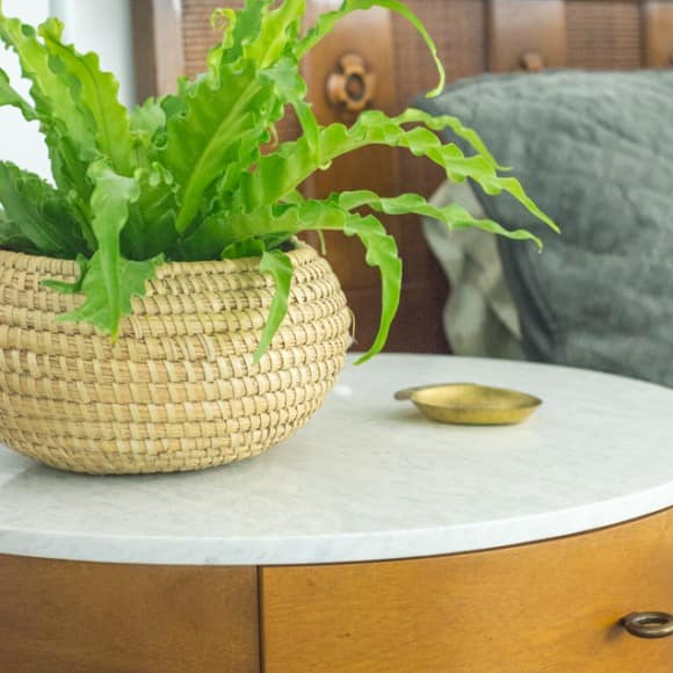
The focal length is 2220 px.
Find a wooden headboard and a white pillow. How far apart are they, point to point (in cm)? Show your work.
Wooden headboard: at (403, 63), depth ~ 185.6 cm
White pillow: at (475, 284), depth ~ 181.4 cm
Gap in the image plane ~ 19.5 cm
Depth gap = 185.6 - 181.4 = 4.2 cm
Straight-line distance = sqrt(gap in the image plane**2 + depth gap**2) = sqrt(19.5**2 + 4.2**2) = 19.9 cm
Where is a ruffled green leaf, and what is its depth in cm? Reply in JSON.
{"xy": [428, 210], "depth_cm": 129.2}
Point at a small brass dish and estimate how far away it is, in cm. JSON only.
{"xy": [471, 403], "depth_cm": 146.3}
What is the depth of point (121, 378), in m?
1.241
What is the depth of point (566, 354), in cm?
168.6
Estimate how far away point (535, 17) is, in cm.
195.3
